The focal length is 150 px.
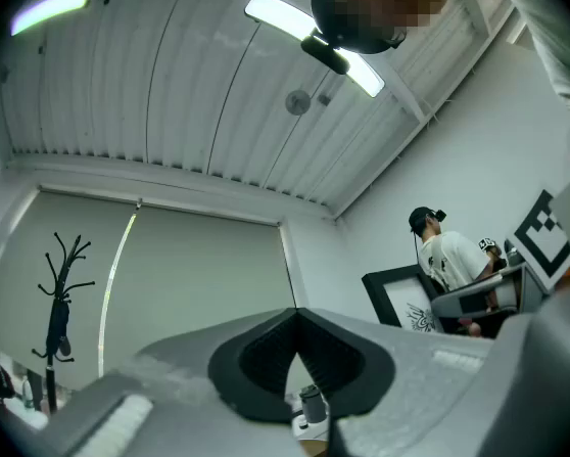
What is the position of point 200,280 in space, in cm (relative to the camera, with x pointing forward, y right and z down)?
(124.5, -75.4, 46.4)

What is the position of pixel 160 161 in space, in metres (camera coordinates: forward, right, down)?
(1.335, -1.342, -0.726)

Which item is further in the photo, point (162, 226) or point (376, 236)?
point (376, 236)

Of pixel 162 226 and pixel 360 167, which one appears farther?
pixel 360 167

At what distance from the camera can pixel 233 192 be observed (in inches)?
65.29

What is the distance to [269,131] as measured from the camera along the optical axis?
4.409 feet

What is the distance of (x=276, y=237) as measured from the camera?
77.05 inches

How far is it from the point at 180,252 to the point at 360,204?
2.332 meters

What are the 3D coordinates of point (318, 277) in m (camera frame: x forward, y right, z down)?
(1.612, 0.360, 0.537)

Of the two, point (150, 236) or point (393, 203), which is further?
point (393, 203)

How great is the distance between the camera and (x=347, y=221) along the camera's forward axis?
227.9 cm

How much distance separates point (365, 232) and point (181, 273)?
2220mm

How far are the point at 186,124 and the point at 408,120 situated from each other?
2.338 meters

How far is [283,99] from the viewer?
1117 mm

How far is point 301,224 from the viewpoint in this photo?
2.022 metres

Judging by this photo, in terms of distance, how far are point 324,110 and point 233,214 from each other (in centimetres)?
148.3

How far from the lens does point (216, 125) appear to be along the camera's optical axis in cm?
120.9

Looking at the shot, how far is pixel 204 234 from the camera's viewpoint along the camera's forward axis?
152.2 centimetres

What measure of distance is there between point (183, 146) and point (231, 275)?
4.519 ft

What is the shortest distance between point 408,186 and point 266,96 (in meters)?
1.820

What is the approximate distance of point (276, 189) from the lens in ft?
6.410
